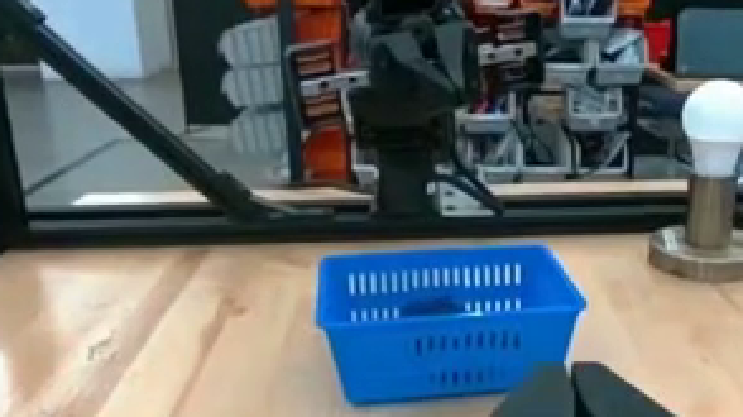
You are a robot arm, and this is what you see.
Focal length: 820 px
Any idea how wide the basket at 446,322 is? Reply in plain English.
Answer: Looks like 0.140 m.
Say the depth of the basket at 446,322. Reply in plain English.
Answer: Depth: 0.458 m.
